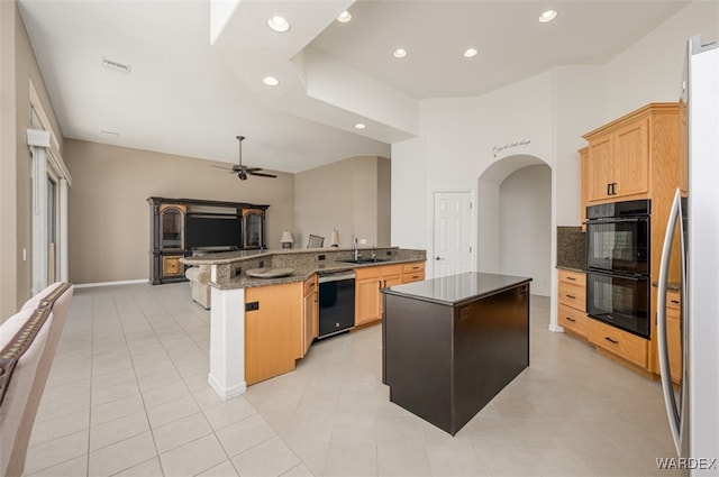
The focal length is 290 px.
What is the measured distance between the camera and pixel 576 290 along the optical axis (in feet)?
11.3

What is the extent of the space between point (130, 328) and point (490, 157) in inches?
222

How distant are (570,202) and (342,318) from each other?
327 centimetres

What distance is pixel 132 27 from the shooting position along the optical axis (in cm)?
302

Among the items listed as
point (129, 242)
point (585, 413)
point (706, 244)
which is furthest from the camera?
point (129, 242)

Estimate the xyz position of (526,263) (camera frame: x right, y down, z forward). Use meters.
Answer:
(3.31, 0.49, 5.80)

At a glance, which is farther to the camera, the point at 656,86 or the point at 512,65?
the point at 512,65

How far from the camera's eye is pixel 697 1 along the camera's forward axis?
275cm

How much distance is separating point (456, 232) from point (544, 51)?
2.57m

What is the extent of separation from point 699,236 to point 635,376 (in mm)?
2653

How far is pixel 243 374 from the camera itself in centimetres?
239

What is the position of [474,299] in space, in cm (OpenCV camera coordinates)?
(78, 41, 199)

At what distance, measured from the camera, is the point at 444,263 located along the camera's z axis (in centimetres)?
477

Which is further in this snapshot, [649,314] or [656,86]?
[656,86]

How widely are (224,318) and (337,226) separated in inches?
241

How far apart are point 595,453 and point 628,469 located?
0.46ft

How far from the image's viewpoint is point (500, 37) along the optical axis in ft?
10.7

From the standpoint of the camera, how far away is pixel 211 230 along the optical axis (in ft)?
25.6

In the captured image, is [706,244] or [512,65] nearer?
[706,244]

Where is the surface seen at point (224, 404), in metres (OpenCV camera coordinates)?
(-1.03, 1.26, 2.22)

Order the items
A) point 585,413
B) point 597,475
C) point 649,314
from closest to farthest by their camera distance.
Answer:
point 597,475
point 585,413
point 649,314

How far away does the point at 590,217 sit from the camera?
10.5 ft

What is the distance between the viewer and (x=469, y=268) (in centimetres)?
470
